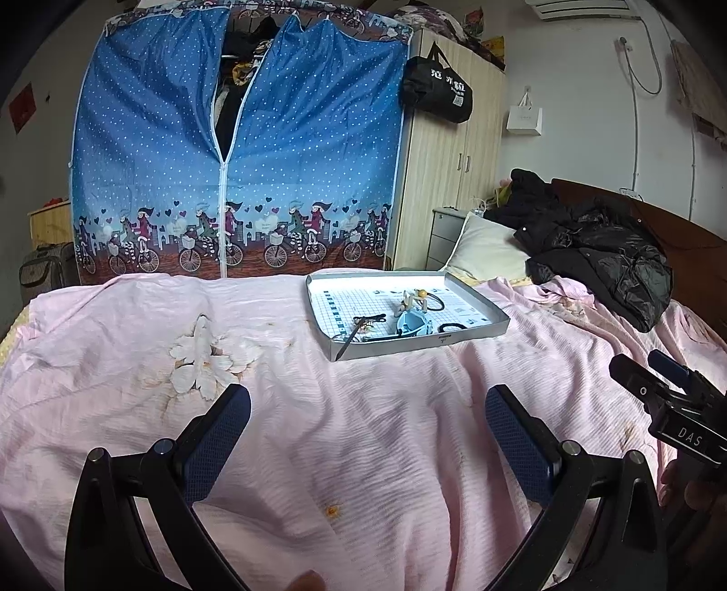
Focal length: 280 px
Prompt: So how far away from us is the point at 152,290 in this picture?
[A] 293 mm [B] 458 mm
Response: B

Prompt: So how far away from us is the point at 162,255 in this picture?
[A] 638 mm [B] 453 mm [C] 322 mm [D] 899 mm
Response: D

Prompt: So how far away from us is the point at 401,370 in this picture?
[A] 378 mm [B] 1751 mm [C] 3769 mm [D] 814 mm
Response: A

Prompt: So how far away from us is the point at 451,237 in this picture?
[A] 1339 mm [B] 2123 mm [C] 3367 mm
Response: A

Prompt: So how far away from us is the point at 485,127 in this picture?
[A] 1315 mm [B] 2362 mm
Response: A

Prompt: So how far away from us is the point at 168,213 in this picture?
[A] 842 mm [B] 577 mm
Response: A

